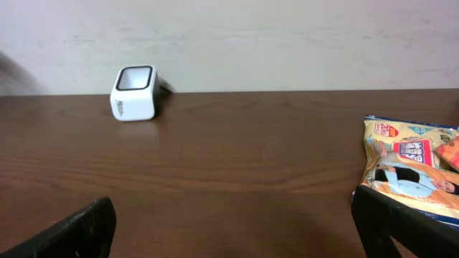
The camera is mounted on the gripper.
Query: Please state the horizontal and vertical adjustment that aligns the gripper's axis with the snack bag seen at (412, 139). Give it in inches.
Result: Right: 10.9 inches, down: 3.5 inches
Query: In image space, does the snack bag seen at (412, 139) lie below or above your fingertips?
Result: Above
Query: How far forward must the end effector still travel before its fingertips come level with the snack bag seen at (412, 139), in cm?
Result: 24.0 centimetres
